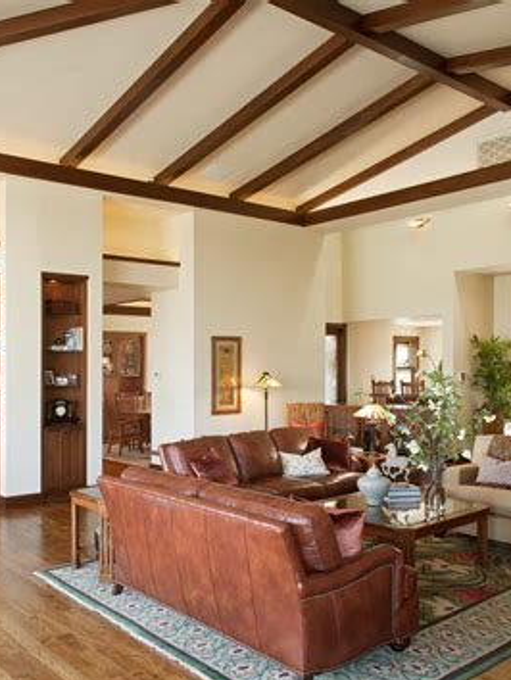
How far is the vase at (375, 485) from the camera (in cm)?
478.5
